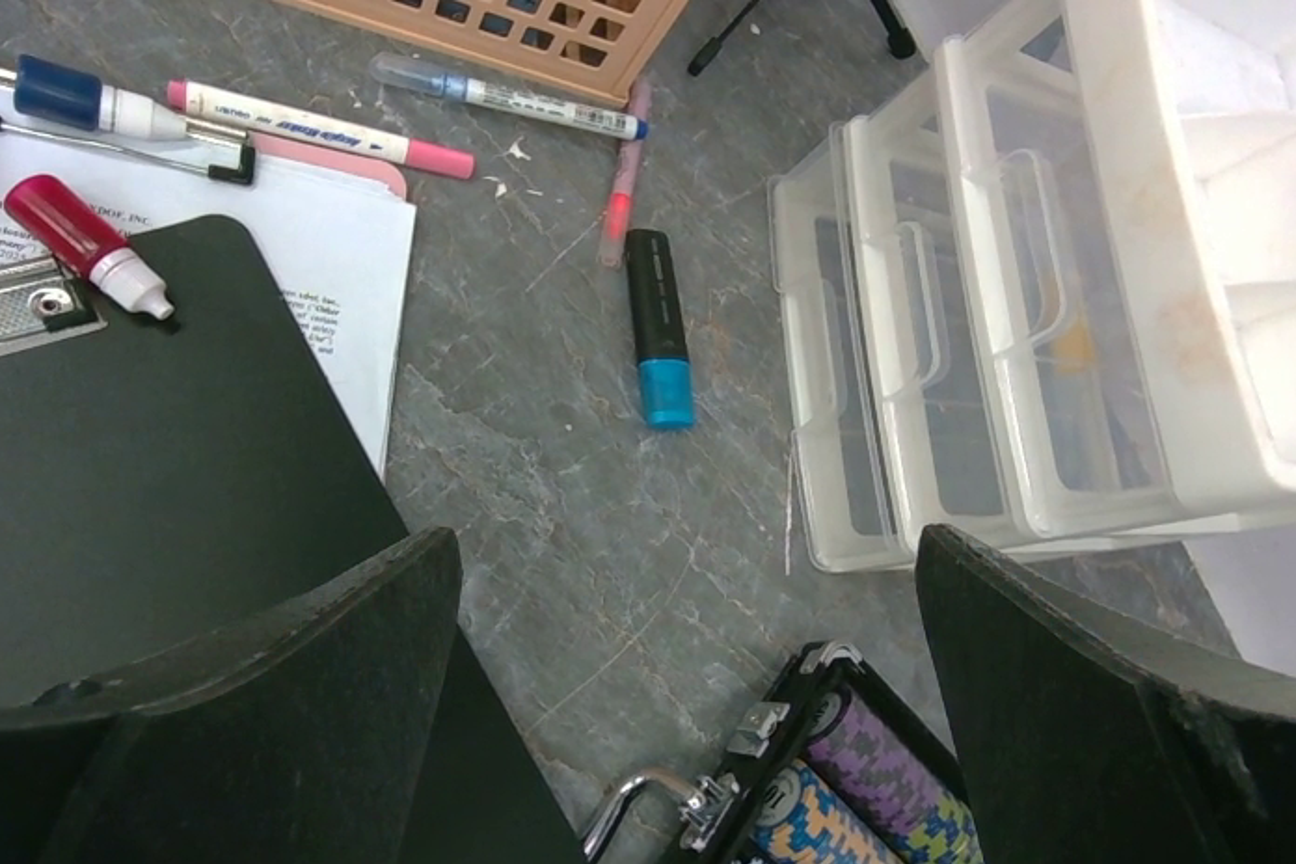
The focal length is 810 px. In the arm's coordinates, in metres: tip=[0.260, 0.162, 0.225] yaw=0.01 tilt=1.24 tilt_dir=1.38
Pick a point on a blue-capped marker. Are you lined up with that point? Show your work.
Blue-capped marker: at (648, 259)
Going straight down, the gripper lands at: (431, 626)
Error right in the picture: about 0.087 m
Error up in the picture: about 0.186 m
Picture right, in the arm's axes = (cos(yaw), sin(yaw)) = (cos(0.01), sin(0.01)) = (1.000, 0.010)
Picture up, in the arm's axes = (-sin(yaw), cos(yaw)) = (-0.010, 1.000)
Move = error right * picture right + error up * picture up = 0.087 * (1.000, 0.010) + 0.186 * (-0.010, 1.000) = (0.085, 0.187) m
New position = tip + move = (0.260, 0.162) + (0.085, 0.187) = (0.345, 0.349) m
Distance to move = sqrt(0.085^2 + 0.187^2) = 0.205 m
Lined up (within 0.02 m)? 0.205 >= 0.02, so no
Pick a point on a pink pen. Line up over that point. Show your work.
Pink pen: at (621, 205)
Going straight down, the gripper lands at: (431, 626)
Error right in the picture: about 0.071 m
Error up in the picture: about 0.213 m
Picture right, in the arm's axes = (cos(yaw), sin(yaw)) = (cos(0.01), sin(0.01)) = (1.000, 0.010)
Picture up, in the arm's axes = (-sin(yaw), cos(yaw)) = (-0.010, 1.000)
Move = error right * picture right + error up * picture up = 0.071 * (1.000, 0.010) + 0.213 * (-0.010, 1.000) = (0.069, 0.214) m
New position = tip + move = (0.260, 0.162) + (0.069, 0.214) = (0.329, 0.376) m
Distance to move = sqrt(0.069^2 + 0.214^2) = 0.225 m
Already lined up (within 0.02 m)? 0.225 >= 0.02, so no
